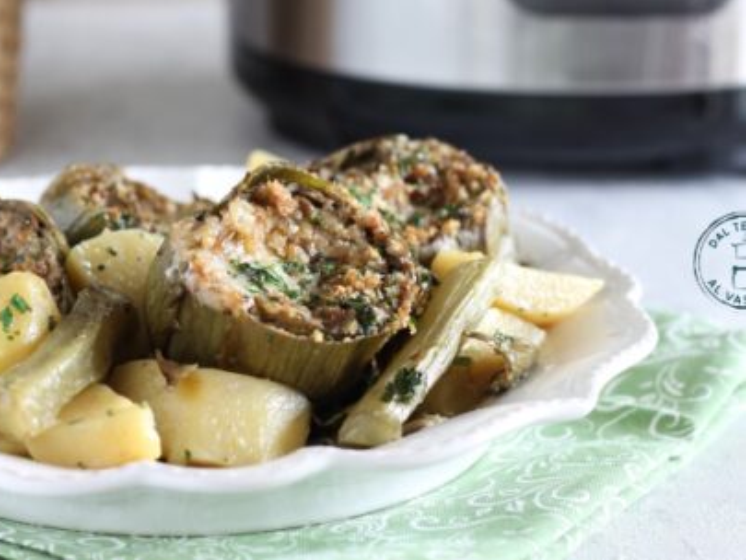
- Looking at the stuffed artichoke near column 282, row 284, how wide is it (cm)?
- About 6.9 centimetres
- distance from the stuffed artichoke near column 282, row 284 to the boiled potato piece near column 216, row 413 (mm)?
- About 42 millimetres
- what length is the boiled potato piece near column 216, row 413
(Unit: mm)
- About 51 millimetres
